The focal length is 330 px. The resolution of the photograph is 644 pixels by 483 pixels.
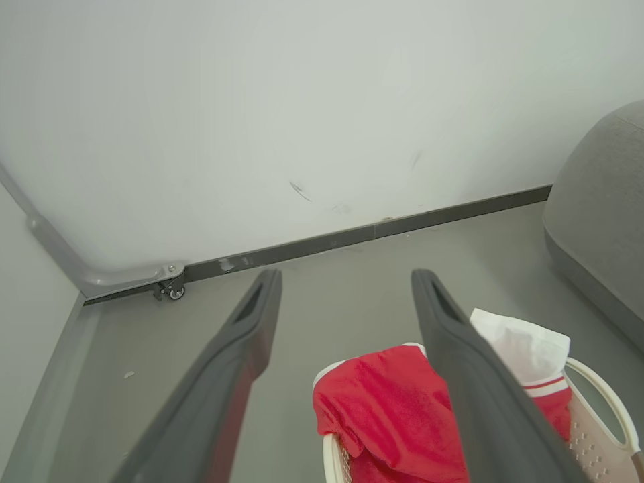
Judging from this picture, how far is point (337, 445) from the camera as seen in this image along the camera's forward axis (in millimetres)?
345

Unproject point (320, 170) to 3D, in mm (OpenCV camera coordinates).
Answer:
(-3, -151, 698)

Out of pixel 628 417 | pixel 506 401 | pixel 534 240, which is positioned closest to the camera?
pixel 506 401

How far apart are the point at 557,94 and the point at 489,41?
0.23 meters

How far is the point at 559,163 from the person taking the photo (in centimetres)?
79.0

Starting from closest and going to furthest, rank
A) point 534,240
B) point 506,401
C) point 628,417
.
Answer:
point 506,401, point 628,417, point 534,240

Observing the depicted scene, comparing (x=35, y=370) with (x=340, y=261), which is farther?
(x=340, y=261)

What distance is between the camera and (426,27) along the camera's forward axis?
1.819 feet

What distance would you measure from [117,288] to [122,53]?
0.45m

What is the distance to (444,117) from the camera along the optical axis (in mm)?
665

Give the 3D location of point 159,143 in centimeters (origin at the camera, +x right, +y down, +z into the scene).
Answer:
(-29.3, -17.7, 61.5)

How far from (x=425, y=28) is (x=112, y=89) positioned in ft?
1.77

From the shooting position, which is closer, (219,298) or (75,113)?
(75,113)

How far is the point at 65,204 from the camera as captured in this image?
654 mm

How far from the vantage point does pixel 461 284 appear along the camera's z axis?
2.222ft

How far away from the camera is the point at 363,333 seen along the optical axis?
0.63 meters

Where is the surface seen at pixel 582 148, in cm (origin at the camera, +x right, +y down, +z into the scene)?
(42.6, -15.2, 49.1)

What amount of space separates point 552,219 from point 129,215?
0.82 meters

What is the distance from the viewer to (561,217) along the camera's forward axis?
54.6cm

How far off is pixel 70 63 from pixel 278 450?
0.67 metres

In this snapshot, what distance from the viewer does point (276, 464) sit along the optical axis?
489 mm

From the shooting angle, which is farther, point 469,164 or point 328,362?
point 469,164

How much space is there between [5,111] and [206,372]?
716 mm
